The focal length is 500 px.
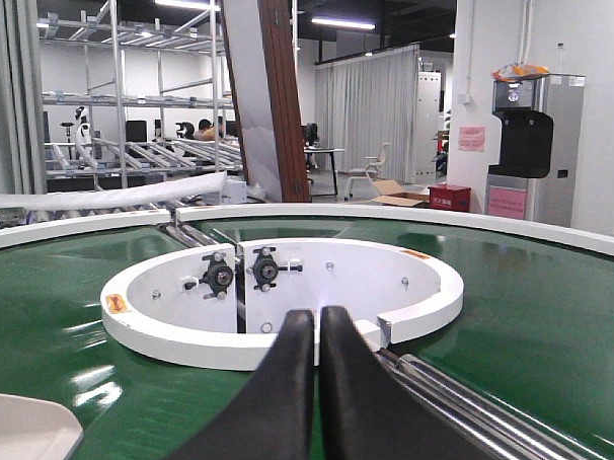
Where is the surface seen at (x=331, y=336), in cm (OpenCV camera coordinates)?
(0.5, 2.2, 10.4)

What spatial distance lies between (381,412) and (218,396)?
56.8cm

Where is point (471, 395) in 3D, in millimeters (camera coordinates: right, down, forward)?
(199, 201, 612)

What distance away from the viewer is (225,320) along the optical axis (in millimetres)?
1152

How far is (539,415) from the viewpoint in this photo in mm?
575

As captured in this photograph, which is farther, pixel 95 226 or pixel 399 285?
pixel 95 226

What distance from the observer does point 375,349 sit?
2.306 ft

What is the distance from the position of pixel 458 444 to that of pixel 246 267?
3.672ft

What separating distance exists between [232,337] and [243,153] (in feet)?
6.55

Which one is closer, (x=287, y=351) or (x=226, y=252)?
(x=287, y=351)

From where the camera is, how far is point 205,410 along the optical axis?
574 millimetres

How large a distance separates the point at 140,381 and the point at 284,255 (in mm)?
605

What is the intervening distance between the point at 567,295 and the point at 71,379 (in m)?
0.87

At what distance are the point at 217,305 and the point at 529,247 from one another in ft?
2.76

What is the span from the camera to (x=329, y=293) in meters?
1.20

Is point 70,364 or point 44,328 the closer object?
point 70,364

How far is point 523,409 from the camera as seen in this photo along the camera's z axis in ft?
1.93

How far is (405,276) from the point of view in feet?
3.59

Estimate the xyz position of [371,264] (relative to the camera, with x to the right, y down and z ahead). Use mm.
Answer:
(151, 81, 1166)

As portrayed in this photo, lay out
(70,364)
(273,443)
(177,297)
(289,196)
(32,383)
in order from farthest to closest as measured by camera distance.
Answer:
(289,196), (177,297), (70,364), (32,383), (273,443)

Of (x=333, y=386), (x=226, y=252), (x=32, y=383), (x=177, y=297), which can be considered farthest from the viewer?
(x=226, y=252)

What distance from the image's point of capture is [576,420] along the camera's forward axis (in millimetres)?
563

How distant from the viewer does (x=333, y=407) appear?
0.09 metres
